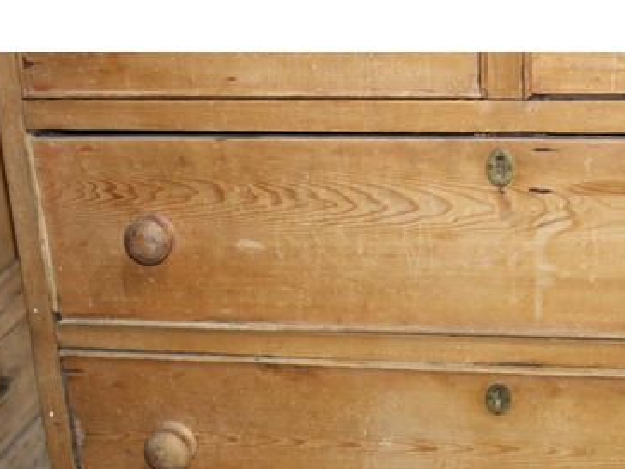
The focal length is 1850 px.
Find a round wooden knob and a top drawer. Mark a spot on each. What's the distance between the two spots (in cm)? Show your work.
Round wooden knob: at (170, 449), depth ~ 183.3 cm
Top drawer: at (253, 76), depth ~ 171.7 cm
Gap across the image ~ 36.4 cm
Depth gap = 183.3 - 171.7 = 11.6 cm
Distance = sqrt(gap across the image**2 + depth gap**2) = sqrt(36.4**2 + 11.6**2) = 38.2 cm
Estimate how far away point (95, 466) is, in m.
1.898
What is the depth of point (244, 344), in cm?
181.9
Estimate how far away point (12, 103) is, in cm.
175.7
